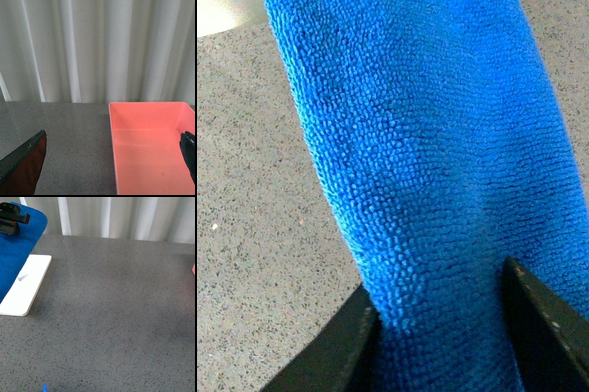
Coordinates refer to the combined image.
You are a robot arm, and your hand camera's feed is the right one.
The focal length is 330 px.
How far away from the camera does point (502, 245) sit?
0.098 m

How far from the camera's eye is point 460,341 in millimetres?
73

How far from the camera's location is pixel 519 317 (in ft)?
0.269

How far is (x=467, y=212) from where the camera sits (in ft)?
0.286

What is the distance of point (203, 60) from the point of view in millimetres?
332

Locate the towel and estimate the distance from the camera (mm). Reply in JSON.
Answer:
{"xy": [431, 155], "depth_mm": 86}

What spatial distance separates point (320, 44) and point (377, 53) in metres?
0.016

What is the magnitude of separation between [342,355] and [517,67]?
117 mm

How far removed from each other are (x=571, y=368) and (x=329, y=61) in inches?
3.63

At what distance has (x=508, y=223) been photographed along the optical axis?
0.337ft

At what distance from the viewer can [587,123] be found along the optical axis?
0.767 ft

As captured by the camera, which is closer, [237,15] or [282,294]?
[282,294]

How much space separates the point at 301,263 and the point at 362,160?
0.191 metres

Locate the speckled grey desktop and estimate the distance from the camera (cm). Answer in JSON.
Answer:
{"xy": [227, 204], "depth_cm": 28.1}

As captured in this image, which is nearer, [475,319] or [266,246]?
[475,319]

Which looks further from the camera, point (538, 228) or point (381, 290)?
point (538, 228)

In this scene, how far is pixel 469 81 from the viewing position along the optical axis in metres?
0.117

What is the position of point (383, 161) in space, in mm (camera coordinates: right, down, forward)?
(-2, -9, 81)

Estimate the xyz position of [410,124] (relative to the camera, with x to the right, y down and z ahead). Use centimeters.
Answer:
(0.5, -1.9, 8.6)
